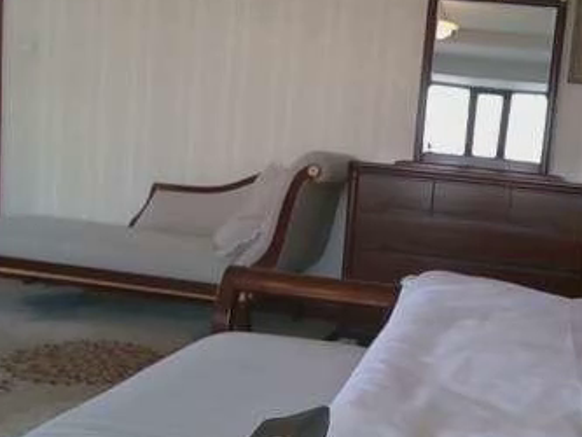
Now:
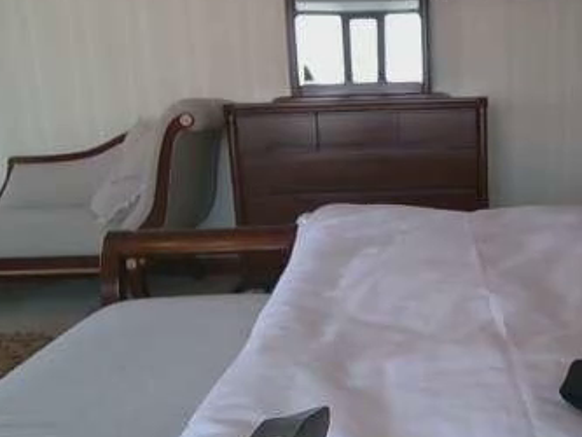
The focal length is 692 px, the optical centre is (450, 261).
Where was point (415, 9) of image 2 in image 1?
[542, 92]
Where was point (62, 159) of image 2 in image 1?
[197, 191]
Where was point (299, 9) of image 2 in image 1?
[433, 80]
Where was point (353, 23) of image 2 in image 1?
[481, 98]
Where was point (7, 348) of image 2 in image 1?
[118, 356]
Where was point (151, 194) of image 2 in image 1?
[270, 235]
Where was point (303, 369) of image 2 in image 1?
[392, 429]
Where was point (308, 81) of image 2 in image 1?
[431, 148]
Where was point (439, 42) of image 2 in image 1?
[562, 127]
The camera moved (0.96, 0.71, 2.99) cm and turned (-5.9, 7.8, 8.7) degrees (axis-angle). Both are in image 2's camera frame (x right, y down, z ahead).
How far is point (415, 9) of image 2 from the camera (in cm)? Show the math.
Match in image 1: (542, 92)
Lens distortion: small
Corrected for the turn = (542, 92) rotated by (5.9, -7.8, -8.7) degrees = (416, 11)
Shift in y = 11 - 9 = 2 px, too small to triangulate
Depth ≈ 330.6 cm
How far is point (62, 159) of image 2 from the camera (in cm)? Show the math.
Match in image 1: (197, 191)
Lens distortion: small
Corrected for the turn = (197, 191) rotated by (5.9, -7.8, -8.7) degrees = (66, 161)
Shift in x = 66 - 62 = 4 px, too small to triangulate
Depth ≈ 325.7 cm
